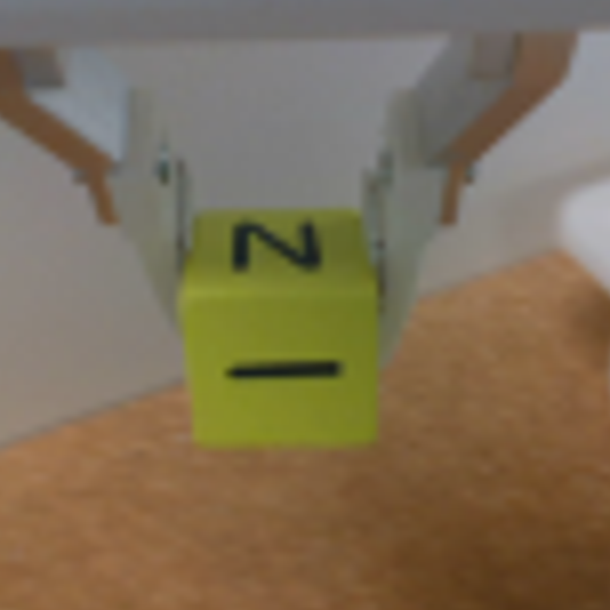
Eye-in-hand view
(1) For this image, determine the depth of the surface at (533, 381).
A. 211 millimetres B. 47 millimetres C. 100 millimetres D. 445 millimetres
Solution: D
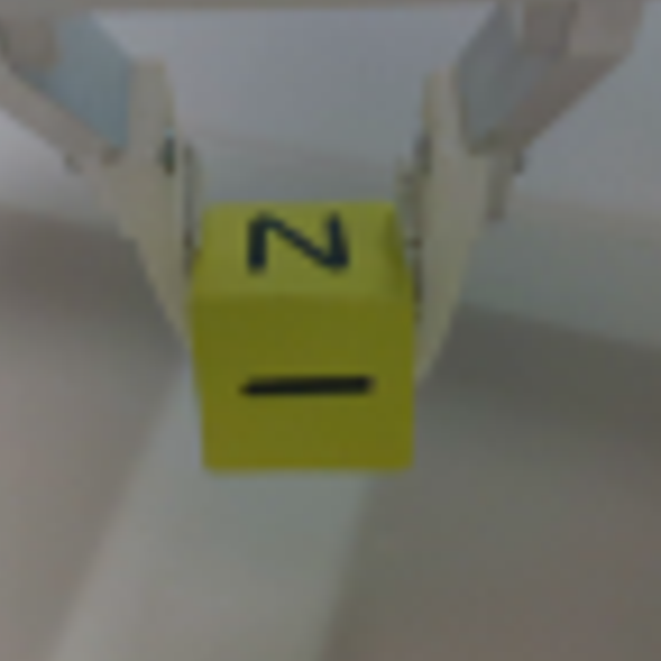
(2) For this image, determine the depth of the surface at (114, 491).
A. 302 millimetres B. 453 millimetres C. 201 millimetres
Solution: C
